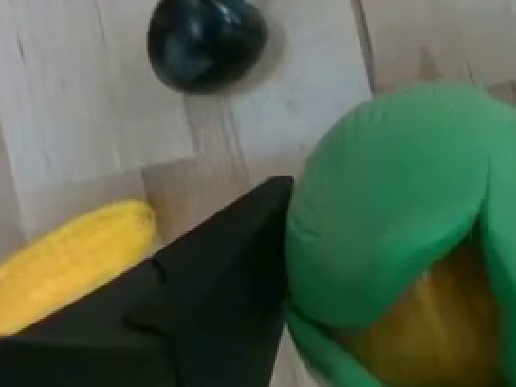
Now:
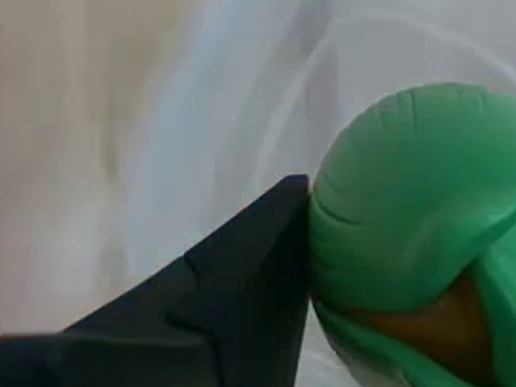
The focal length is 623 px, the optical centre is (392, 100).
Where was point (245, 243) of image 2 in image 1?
on the gripper
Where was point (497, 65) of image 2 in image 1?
out of view
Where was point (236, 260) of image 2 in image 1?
on the gripper
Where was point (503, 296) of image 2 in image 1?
moved
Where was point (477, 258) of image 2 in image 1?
moved
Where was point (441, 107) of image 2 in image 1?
moved
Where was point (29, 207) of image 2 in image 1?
out of view
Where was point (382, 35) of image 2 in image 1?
out of view
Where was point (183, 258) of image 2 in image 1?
on the gripper
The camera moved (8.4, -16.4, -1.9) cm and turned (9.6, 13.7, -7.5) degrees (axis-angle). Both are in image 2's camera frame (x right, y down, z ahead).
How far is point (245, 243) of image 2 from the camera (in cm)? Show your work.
Match in image 1: it moves with the camera, so can't triangulate
Estimated depth ≈ 7.7 cm
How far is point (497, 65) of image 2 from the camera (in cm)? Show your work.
Match in image 1: out of view, so can't triangulate
Estimated depth ≈ 23.7 cm
